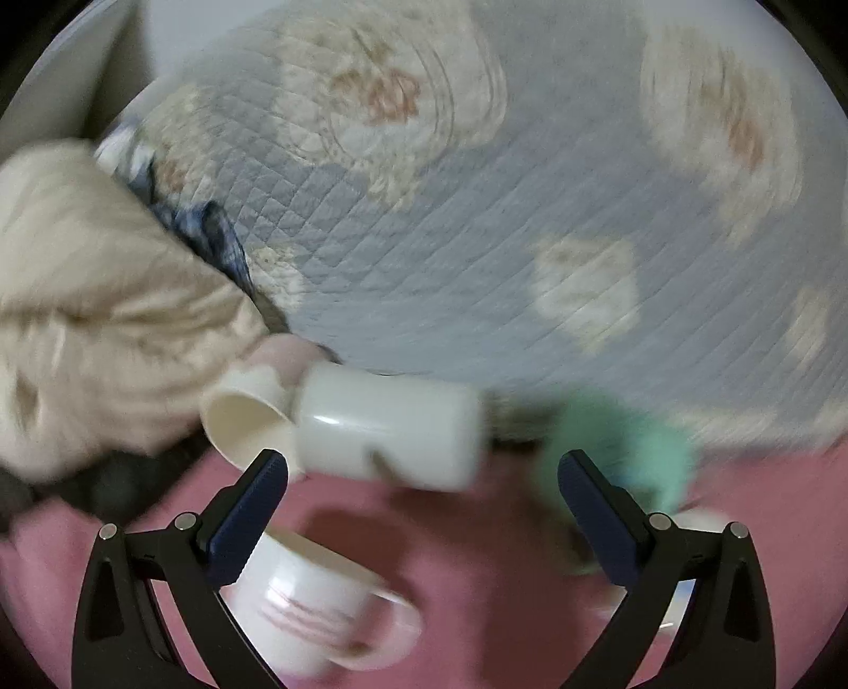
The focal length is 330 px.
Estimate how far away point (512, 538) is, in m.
0.192
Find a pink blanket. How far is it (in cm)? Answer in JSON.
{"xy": [508, 623], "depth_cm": 15.4}
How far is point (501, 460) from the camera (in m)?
0.234
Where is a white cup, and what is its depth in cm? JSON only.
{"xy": [363, 424], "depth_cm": 17.5}
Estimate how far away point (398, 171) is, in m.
0.218
